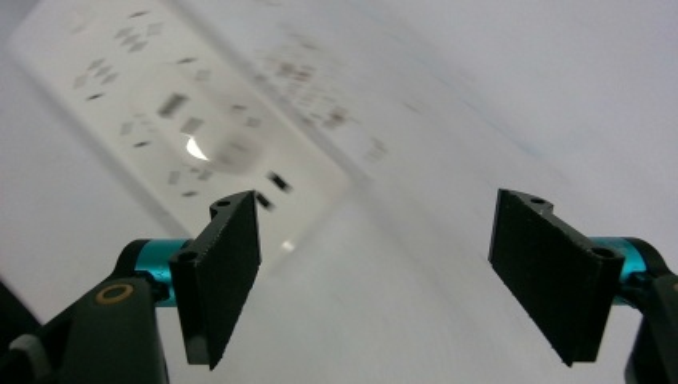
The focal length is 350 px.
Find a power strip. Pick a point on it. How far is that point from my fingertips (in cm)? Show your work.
Where the fingertips would meet: pixel (365, 211), depth ≈ 11.2 cm
Power strip: pixel (205, 141), depth ≈ 19.8 cm
Ahead = object depth − fingertip depth = 19.8 − 11.2 = 8.6 cm
Right of the fingertips ≈ -8.5 cm
Down from the fingertips ≈ -3.5 cm
Straight-line distance = √(ahead² + right² + down²) = √(8.6² + (-8.5)² + (-3.5)²) = 12.6 cm
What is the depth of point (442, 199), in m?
0.21
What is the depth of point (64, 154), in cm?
23.6
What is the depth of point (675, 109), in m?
0.20
